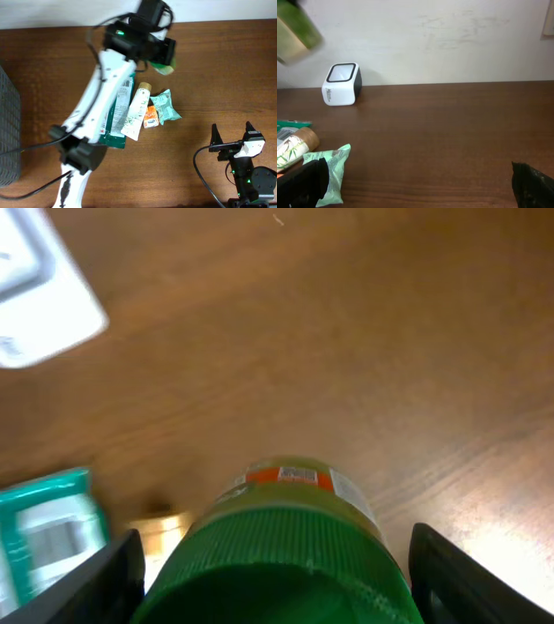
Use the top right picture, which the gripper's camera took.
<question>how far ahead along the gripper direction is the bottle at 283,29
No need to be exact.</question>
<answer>16 centimeters</answer>
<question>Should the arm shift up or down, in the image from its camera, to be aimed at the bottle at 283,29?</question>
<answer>up</answer>
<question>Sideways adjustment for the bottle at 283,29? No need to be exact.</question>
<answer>16 centimeters to the left</answer>
